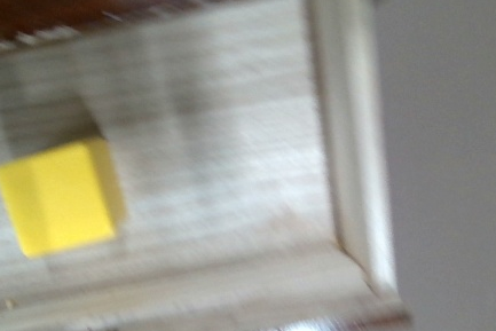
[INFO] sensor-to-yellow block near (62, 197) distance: 222 millimeters.
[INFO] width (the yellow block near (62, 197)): 60 millimeters.
